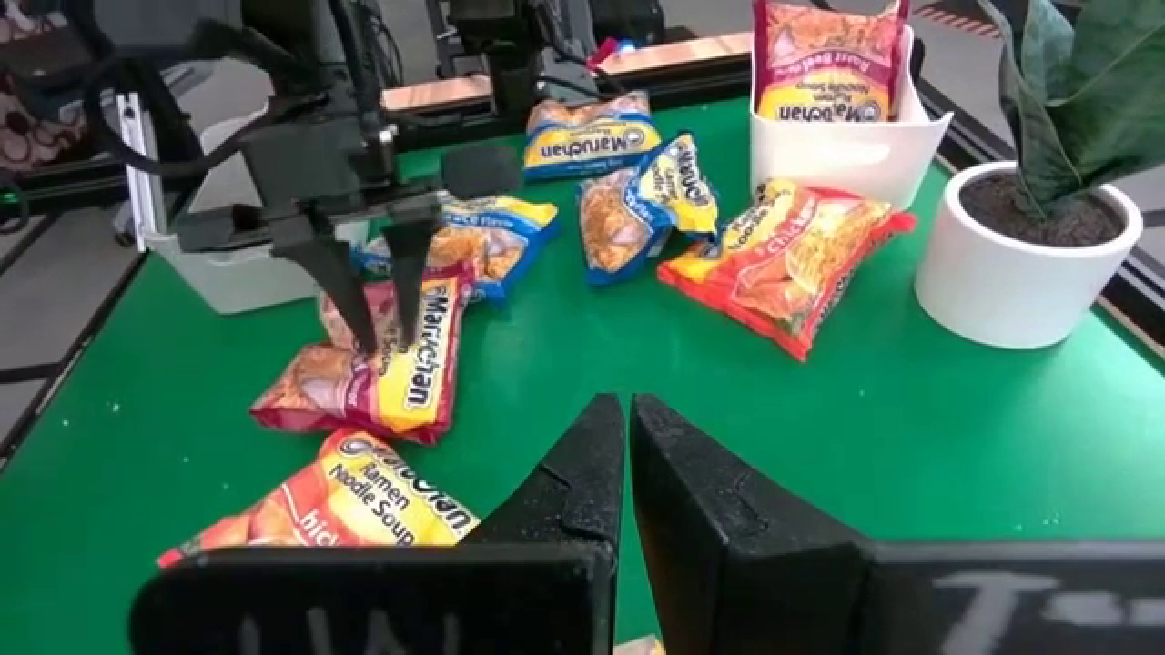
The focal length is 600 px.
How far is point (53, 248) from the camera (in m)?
2.337
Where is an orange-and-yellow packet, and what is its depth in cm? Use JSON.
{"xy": [357, 501], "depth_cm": 28.6}
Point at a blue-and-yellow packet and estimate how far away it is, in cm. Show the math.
Pixel: (592, 139)
Edges: (527, 142), (656, 128)
Span in pixels = √((656 - 527)² + (142 - 128)²) = 130 px
Actual span ≈ 11.8 cm
Distance from the camera = focal length × actual span / span in pixels = 600 × 11.8 / 130 = 54.5 cm
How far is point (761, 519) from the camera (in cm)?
6.3
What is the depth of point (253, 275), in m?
0.438
